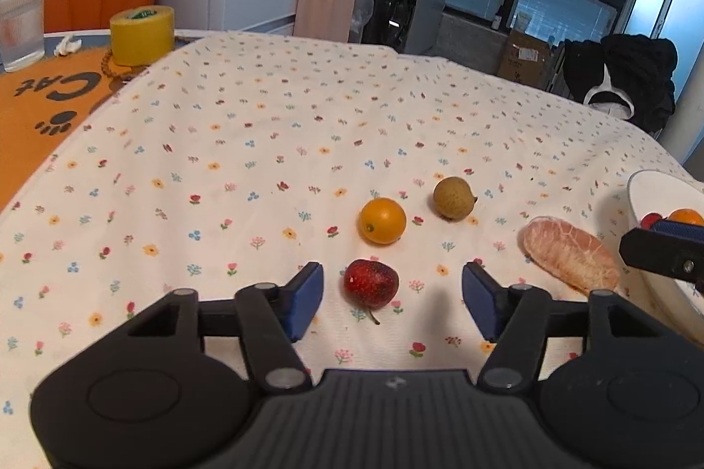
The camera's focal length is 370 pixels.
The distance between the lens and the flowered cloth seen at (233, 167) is 9 inches.
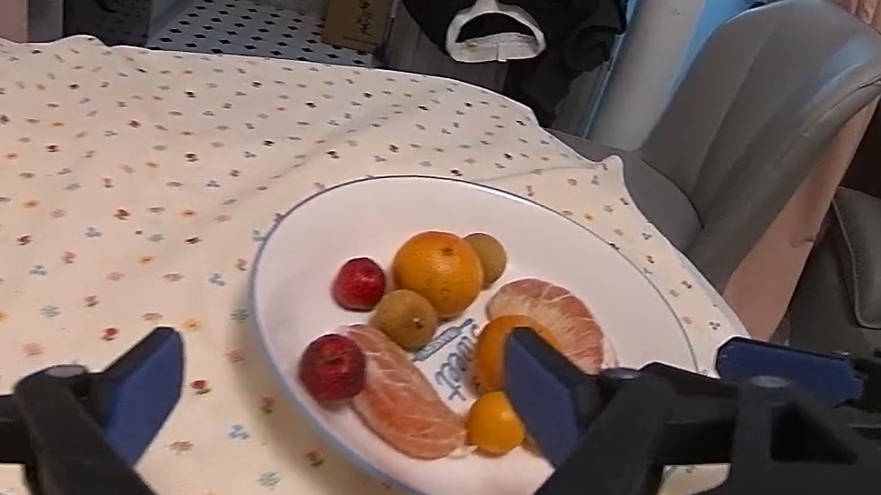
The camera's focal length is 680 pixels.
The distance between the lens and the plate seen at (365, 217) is 14 inches.
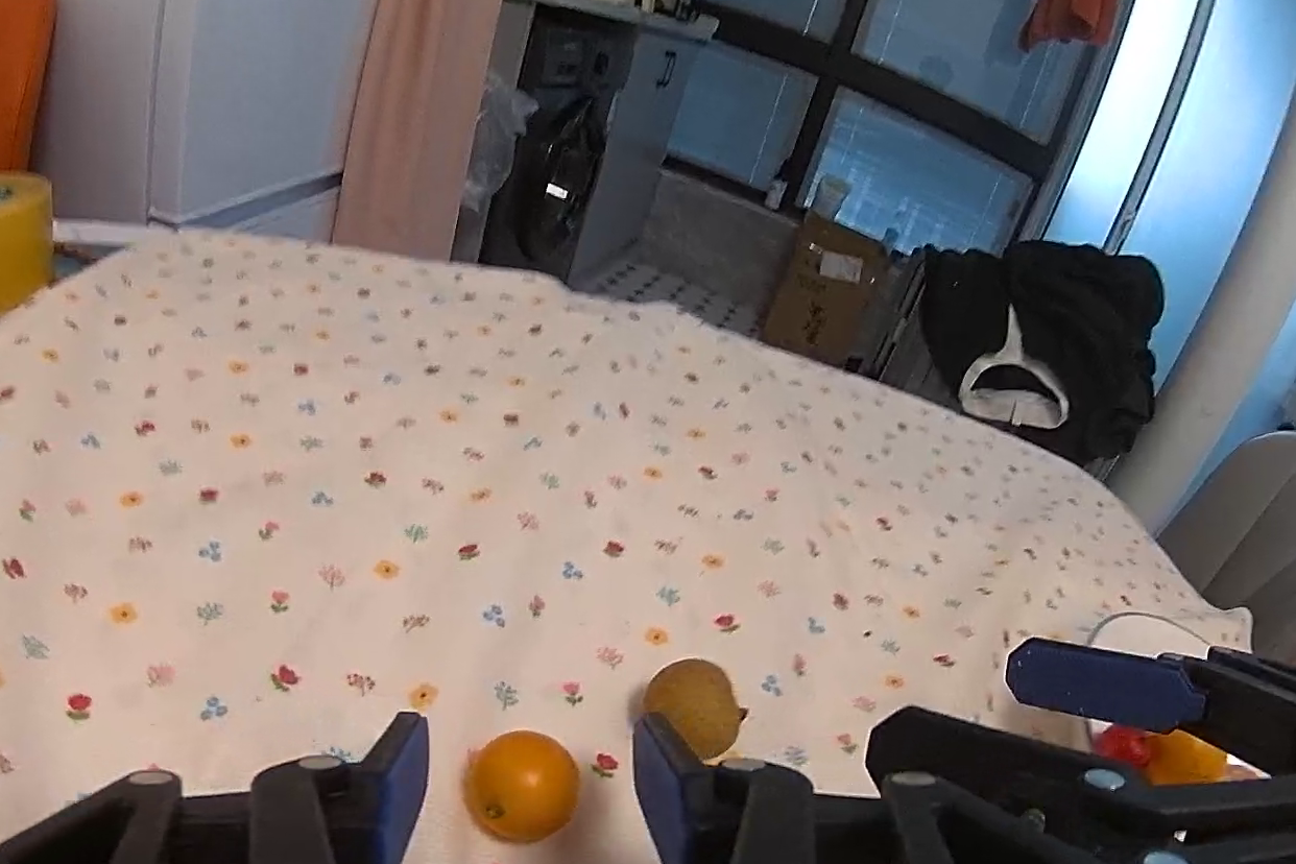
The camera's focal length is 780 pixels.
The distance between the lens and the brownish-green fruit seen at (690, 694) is 8 inches.
